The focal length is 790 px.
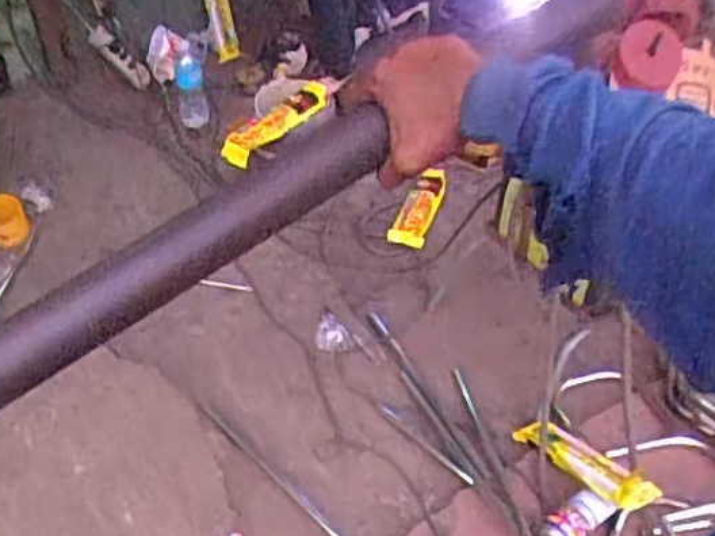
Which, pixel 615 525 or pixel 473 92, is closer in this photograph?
pixel 473 92

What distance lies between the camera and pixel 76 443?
151.3 cm

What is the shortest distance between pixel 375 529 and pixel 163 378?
0.565 m

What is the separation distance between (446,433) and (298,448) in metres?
0.299

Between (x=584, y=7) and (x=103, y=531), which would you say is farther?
(x=584, y=7)

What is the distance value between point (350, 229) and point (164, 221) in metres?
0.552

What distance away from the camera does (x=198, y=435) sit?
156.7 cm

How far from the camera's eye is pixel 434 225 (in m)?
1.988

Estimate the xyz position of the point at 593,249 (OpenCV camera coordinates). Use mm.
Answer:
(140, -9, 501)

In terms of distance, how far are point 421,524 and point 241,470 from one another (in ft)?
1.185

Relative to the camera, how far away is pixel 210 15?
98.98 inches

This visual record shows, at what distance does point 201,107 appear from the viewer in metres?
2.430

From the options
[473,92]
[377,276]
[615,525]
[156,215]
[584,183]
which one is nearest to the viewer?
[584,183]

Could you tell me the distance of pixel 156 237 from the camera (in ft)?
7.379

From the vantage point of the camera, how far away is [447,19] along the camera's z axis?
2.747 meters

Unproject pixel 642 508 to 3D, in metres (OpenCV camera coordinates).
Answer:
(0.484, 0.416, 1.393)

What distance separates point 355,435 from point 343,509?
197 mm

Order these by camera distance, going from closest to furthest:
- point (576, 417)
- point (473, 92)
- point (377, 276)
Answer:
point (473, 92), point (576, 417), point (377, 276)

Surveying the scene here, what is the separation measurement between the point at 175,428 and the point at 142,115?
1.127 metres

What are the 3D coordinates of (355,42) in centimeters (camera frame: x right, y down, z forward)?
(-1.8, -72.9, 269.1)

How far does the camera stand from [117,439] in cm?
154.4

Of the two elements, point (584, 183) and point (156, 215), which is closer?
point (584, 183)

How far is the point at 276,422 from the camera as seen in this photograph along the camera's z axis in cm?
162.3
